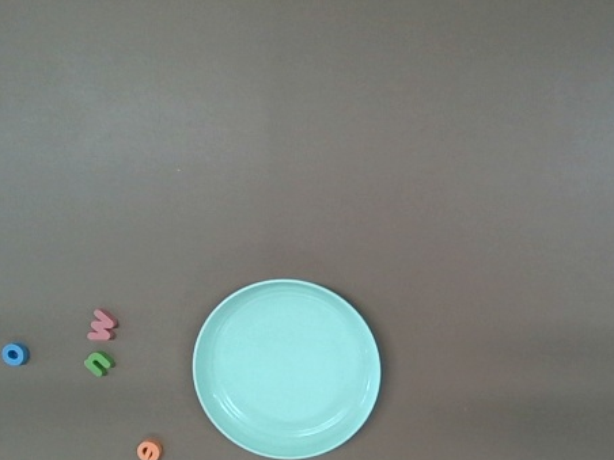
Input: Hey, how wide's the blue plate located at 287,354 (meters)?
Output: 0.20 m
